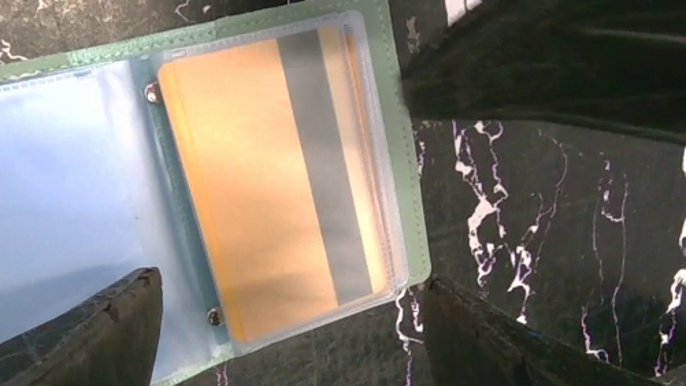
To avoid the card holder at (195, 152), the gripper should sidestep right.
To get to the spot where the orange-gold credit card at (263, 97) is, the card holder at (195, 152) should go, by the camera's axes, 19 mm right, 16 mm up and 4 mm forward.
